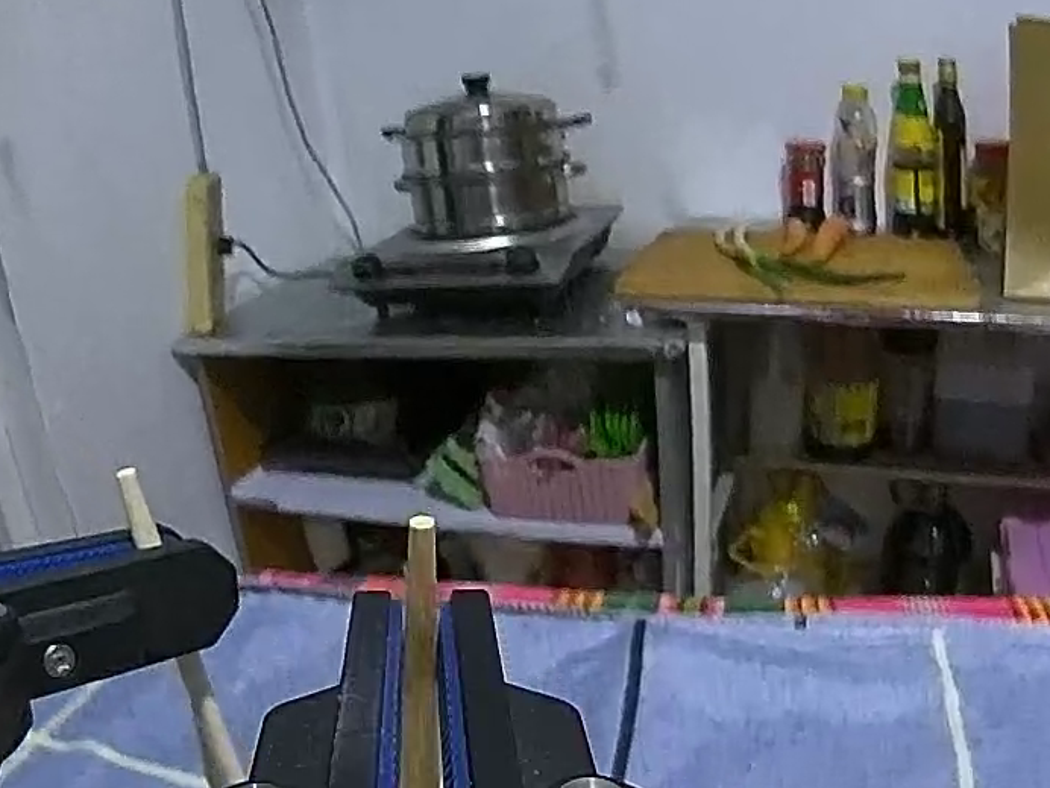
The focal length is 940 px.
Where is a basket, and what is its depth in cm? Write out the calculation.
Pixel: (563, 488)
Edge pixels: (485, 492), (649, 483)
Size in the image = √((649 − 485)² + (492 − 483)²) = 164 px
Physical size ≈ 22.3 cm
Distance = focal length × physical size / size in the image = 940 × 22.3 / 164 = 127.8 cm
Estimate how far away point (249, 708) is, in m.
0.489
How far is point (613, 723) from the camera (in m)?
0.430
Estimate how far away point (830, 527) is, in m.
1.406
